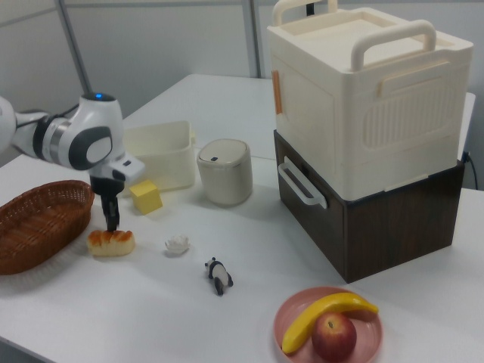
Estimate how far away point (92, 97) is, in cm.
93.9
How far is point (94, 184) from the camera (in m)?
1.04
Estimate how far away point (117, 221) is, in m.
1.09
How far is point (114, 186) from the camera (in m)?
1.04
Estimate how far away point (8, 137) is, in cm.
70.5
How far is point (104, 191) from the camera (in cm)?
104.1
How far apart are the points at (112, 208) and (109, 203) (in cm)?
1.4
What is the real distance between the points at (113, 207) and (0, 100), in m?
0.41
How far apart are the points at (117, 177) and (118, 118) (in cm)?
12.9
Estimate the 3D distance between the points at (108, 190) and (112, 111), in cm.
19.4
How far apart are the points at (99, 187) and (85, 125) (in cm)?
18.4
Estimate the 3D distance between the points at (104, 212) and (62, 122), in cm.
26.7
